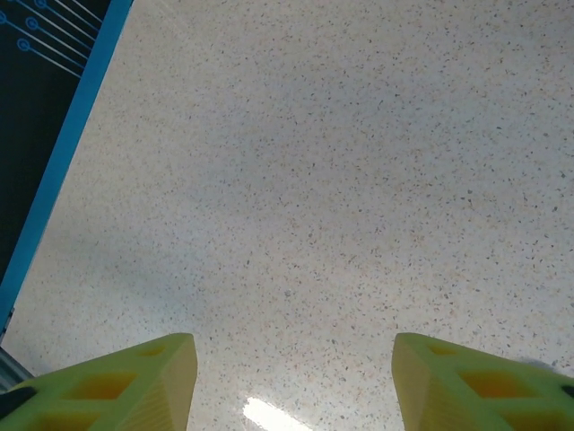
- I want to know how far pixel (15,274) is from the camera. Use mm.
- 621 mm
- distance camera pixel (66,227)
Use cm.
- 57.3 cm
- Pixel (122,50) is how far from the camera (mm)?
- 597 mm
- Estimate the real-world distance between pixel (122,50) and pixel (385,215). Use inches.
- 20.9 in
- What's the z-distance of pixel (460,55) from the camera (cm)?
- 37.4 cm
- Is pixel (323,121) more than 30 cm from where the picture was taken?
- Yes
